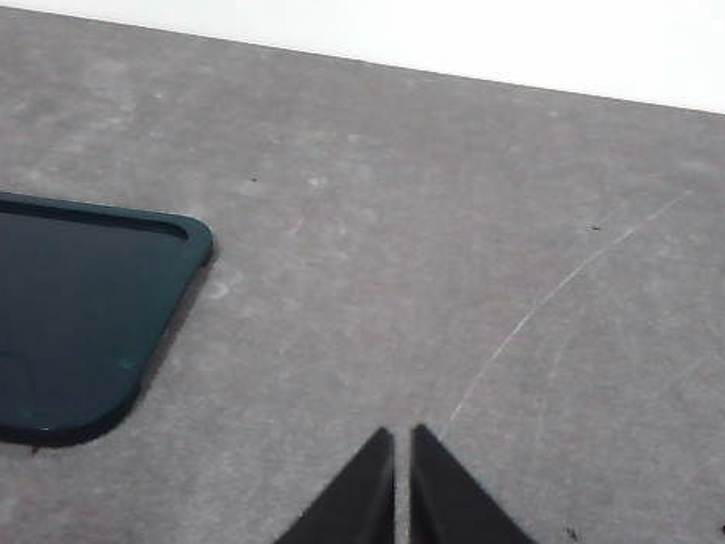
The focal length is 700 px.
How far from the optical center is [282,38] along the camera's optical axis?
26.47 inches

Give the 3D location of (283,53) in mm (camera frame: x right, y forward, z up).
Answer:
(-75, 680, 208)

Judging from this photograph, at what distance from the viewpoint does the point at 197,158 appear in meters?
0.473

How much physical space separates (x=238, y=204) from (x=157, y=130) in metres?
0.116

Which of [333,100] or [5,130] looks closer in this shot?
[5,130]

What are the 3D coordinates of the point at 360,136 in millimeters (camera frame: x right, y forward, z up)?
(-2, 536, 103)

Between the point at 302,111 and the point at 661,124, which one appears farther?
the point at 661,124

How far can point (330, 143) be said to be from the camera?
518 mm

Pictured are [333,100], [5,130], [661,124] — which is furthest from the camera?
[661,124]

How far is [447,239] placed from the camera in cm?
41.9

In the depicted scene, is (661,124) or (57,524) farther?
(661,124)

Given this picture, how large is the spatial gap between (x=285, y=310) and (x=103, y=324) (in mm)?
81

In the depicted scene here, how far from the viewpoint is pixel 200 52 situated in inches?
25.77

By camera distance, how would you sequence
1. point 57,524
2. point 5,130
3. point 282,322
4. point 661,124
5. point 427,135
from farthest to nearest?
point 661,124 → point 427,135 → point 5,130 → point 282,322 → point 57,524

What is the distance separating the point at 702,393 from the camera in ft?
1.065

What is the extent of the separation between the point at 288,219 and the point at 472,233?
112mm

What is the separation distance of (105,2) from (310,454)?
0.557 metres

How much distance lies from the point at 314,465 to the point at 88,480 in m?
0.079

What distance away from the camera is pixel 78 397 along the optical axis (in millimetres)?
276

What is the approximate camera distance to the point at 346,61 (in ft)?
2.247

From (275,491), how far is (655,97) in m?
0.574

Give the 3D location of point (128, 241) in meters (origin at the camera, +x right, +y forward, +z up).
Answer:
(-0.121, 0.373, 0.016)

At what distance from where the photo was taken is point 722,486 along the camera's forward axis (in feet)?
0.908
